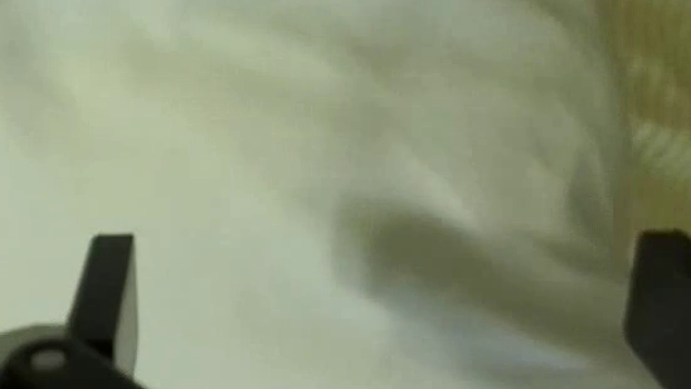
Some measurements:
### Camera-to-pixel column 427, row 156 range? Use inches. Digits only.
8.8

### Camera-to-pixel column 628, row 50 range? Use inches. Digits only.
14.0

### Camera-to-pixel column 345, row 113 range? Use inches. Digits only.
8.7

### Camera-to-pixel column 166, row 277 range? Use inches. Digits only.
9.0

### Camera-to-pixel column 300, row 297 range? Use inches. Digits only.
9.0

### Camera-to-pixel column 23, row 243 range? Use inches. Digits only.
9.2

